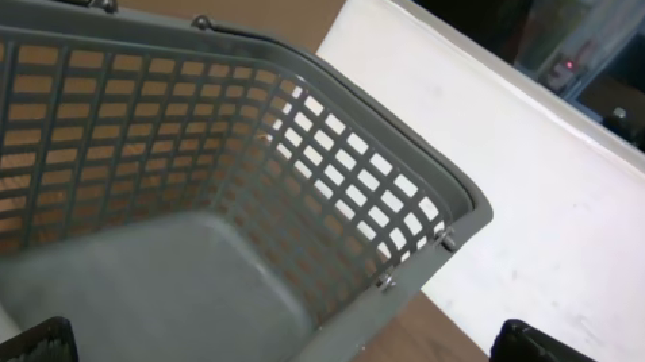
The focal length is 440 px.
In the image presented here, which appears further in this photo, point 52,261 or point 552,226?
point 552,226

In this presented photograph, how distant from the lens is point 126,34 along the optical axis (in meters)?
0.331

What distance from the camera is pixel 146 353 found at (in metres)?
0.379

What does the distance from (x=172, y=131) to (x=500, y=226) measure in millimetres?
529

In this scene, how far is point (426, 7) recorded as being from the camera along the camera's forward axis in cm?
80.5

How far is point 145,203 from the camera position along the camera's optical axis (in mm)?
479

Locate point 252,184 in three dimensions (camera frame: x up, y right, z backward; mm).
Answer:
(-4, -90, -554)

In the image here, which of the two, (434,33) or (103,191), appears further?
(434,33)

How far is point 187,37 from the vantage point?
383 millimetres

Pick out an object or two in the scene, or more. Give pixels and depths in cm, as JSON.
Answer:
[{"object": "grey basket", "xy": [184, 281], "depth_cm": 47.1}]

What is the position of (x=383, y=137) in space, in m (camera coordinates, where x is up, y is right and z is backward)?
(0.046, 0.063, -0.473)

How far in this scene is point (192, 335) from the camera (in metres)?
0.421

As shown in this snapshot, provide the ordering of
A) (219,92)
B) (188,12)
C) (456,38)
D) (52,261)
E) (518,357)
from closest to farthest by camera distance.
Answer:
1. (518,357)
2. (52,261)
3. (219,92)
4. (188,12)
5. (456,38)

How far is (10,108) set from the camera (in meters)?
0.290

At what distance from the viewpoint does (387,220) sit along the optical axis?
1.591 ft

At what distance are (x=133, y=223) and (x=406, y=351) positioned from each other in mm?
414

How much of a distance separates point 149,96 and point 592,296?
2.157 feet

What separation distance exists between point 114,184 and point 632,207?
66.4cm
